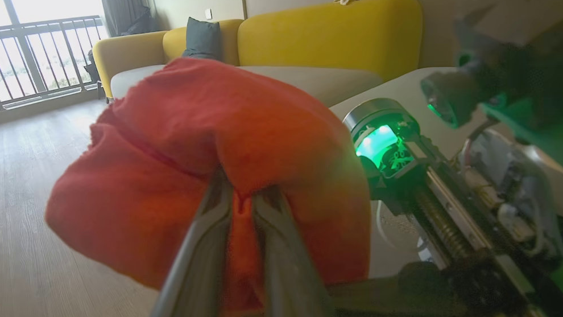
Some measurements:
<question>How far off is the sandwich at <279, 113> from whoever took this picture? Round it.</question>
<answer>Can't see any sandwich.</answer>
<question>What depth does the camera see the dark cushion at? Round it.</question>
<answer>Approx. 179 cm.</answer>
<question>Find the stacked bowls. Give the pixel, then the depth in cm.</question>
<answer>Not in frame.</answer>
<question>How far off is the surface at <208, 207> from whoever took this picture? Round it.</question>
<answer>Approx. 8 cm.</answer>
<question>Is there a yellow sofa in view?</question>
<answer>Yep.</answer>
<question>hey which is further back, the surface at <23, 313> or the surface at <400, 45></question>
<answer>The surface at <400, 45>.</answer>
